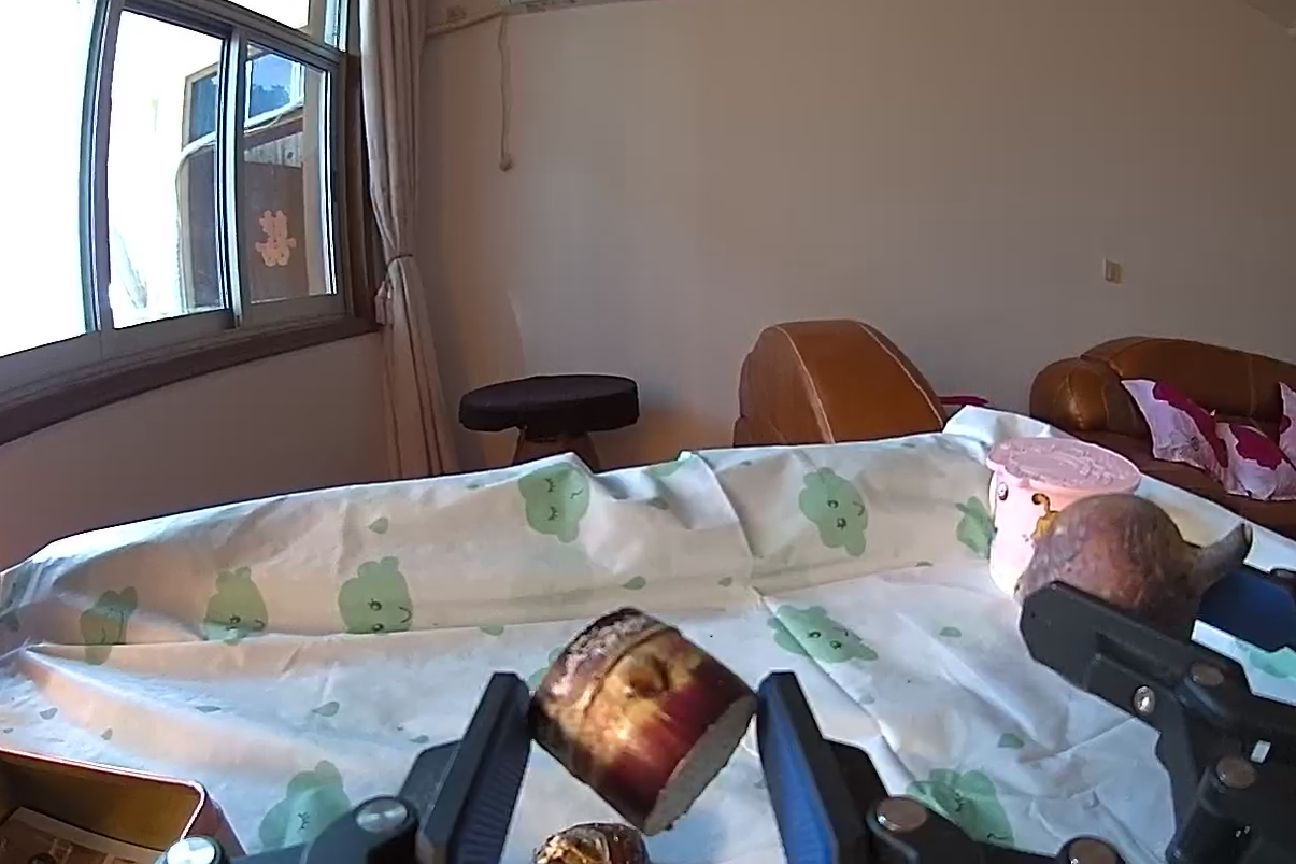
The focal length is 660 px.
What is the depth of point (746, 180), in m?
2.166
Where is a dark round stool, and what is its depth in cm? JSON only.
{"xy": [555, 411], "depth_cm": 198.7}
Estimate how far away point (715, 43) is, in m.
1.980
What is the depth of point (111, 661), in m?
0.287
